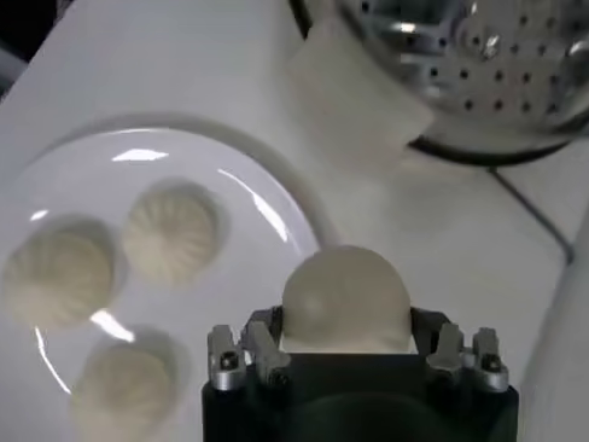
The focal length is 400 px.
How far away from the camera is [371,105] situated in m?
0.222

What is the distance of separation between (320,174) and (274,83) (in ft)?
0.346

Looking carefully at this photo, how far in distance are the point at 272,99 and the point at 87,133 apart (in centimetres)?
17.8

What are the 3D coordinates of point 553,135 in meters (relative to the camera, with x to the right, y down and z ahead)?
(0.149, -0.049, 0.214)

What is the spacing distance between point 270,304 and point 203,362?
0.083m

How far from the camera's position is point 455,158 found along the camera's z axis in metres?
0.274

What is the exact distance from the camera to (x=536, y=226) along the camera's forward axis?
444mm

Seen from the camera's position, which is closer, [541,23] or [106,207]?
[541,23]

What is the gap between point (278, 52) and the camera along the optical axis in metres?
0.417

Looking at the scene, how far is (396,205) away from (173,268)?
0.235m

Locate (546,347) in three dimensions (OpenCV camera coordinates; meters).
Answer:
(0.286, 0.143, 0.423)

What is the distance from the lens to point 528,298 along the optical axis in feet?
1.433

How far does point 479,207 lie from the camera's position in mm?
437

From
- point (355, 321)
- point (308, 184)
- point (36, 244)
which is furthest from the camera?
point (308, 184)

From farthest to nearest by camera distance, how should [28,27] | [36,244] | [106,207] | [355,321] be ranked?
1. [28,27]
2. [106,207]
3. [36,244]
4. [355,321]

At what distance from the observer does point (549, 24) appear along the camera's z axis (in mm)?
290

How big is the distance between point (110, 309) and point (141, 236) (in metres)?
0.083

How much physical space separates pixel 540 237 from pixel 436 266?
139mm

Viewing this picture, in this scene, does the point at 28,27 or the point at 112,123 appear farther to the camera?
the point at 28,27

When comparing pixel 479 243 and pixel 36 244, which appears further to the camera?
pixel 479 243

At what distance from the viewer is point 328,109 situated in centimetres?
22.3

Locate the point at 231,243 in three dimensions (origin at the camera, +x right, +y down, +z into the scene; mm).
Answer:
(-61, 22, 391)

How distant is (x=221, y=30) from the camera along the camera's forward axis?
41.1 centimetres
